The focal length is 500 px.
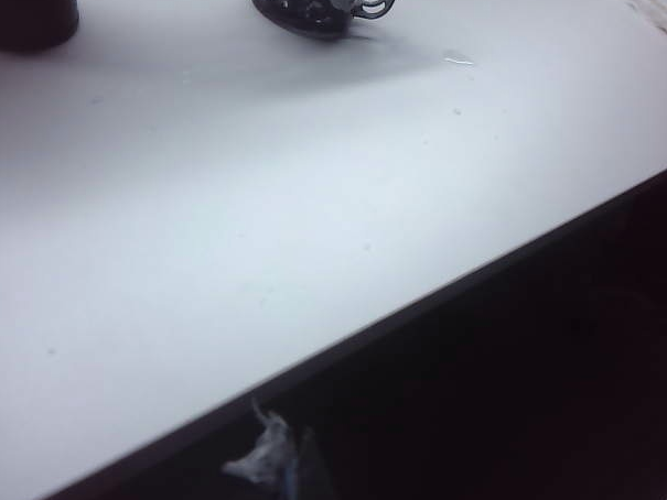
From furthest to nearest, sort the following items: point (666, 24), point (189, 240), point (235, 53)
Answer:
point (666, 24) > point (235, 53) > point (189, 240)

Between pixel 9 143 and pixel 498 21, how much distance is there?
0.42 m

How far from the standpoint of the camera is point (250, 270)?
0.688ft

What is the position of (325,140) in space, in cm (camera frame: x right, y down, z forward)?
(-0.4, -6.1, 27.9)

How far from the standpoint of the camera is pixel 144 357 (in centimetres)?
17.5

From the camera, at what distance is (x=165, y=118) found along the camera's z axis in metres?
0.25

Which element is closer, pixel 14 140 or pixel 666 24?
pixel 14 140

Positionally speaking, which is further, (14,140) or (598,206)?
(598,206)

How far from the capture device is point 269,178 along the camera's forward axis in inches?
9.71

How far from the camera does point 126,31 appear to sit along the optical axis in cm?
28.6

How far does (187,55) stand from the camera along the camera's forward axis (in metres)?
0.29

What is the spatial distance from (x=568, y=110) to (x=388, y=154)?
194 mm

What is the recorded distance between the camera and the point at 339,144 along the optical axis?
0.918 feet

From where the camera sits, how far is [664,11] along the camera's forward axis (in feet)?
2.21

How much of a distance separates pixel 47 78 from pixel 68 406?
16.6 cm

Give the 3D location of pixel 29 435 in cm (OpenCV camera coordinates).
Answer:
(-9.0, 5.5, 15.0)

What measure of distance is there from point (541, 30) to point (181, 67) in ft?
1.21

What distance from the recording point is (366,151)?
0.931 ft

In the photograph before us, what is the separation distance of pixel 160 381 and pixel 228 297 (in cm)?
4.1

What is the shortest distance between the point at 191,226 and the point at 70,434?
9.2 cm

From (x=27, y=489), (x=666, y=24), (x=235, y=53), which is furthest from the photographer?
(x=666, y=24)

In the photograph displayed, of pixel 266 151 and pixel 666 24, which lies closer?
pixel 266 151

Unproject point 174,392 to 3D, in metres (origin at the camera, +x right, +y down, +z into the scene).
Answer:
(-0.053, 0.048, 0.170)
